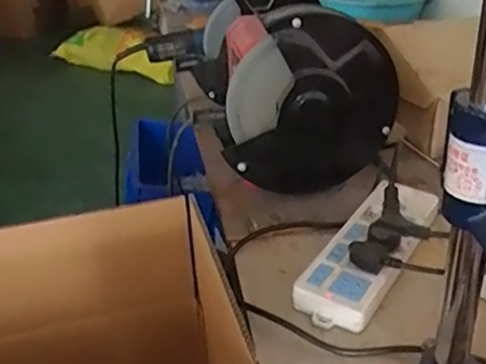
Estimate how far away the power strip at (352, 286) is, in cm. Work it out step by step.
Opposite edges: (409, 186), (316, 325)
Physical size ~ 18.0 cm
Size in pixels = sqrt((409 - 316)**2 + (325 - 186)**2) = 167 px
Focal length ~ 610 px
Depth = focal length * physical size / size in pixels = 610 * 18.0 / 167 = 65.7 cm
